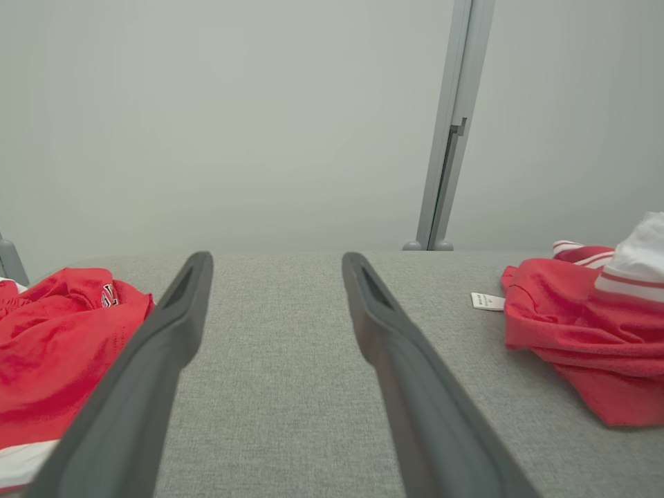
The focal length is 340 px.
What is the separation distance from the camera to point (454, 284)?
38.7 centimetres

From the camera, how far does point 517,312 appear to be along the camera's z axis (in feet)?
0.89

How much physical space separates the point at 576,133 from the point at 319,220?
523 millimetres

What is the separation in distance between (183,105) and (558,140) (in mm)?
725

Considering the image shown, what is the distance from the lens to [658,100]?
2.215ft

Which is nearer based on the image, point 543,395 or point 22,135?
point 543,395

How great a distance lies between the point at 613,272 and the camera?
23.7 cm

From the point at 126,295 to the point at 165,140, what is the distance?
0.44m

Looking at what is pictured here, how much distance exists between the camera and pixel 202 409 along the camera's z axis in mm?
225

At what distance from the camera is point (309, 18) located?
1.836 feet

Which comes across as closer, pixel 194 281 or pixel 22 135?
pixel 194 281

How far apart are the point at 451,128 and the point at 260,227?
1.419 feet

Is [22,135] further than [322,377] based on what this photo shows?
Yes

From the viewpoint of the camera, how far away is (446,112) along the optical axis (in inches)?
25.87

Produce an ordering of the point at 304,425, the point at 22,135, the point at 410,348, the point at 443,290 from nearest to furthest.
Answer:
1. the point at 410,348
2. the point at 304,425
3. the point at 443,290
4. the point at 22,135

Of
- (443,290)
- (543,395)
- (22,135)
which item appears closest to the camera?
(543,395)

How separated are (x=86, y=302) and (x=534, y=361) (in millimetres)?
386

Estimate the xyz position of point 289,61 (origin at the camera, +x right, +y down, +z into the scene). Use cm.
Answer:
(-7.5, -33.5, 58.6)

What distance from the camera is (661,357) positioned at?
22.1 cm

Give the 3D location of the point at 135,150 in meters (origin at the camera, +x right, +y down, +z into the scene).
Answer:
(-0.393, -0.198, 0.625)

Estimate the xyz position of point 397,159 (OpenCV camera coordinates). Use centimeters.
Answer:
(12.8, -17.7, 68.7)

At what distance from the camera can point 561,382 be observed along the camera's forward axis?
0.874ft

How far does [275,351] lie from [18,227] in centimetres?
79.1
